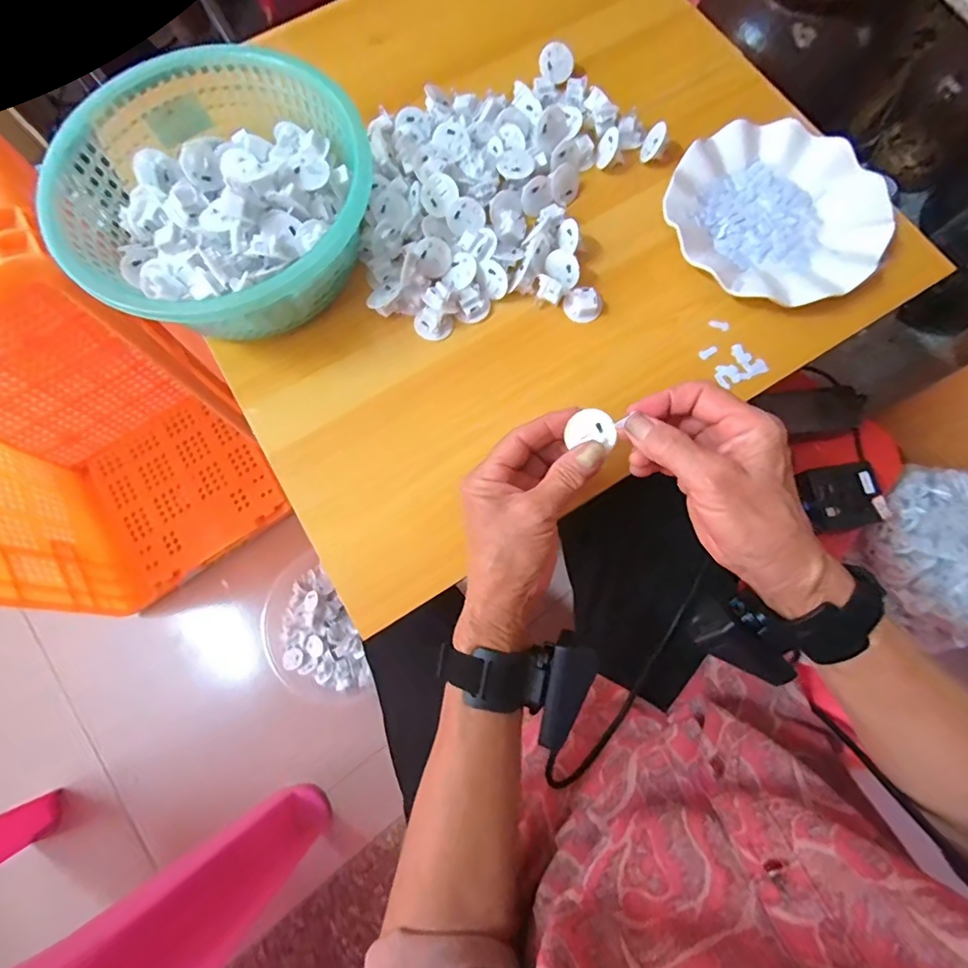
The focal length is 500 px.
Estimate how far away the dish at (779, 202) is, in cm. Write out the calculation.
Edges: (663, 212), (894, 212)
Real size ≈ 20.4 cm
Size in pixels = 894 − 663 = 231 px
Distance = focal length × real size ÷ size in pixels = 500 × 20.4 ÷ 231 = 44.2 cm
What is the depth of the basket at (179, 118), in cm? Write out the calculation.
Edges: (36, 190), (371, 190)
Real size ≈ 27.0 cm
Size in pixels = 371 − 36 = 335 px
Distance = focal length × real size ÷ size in pixels = 500 × 27.0 ÷ 335 = 40.3 cm
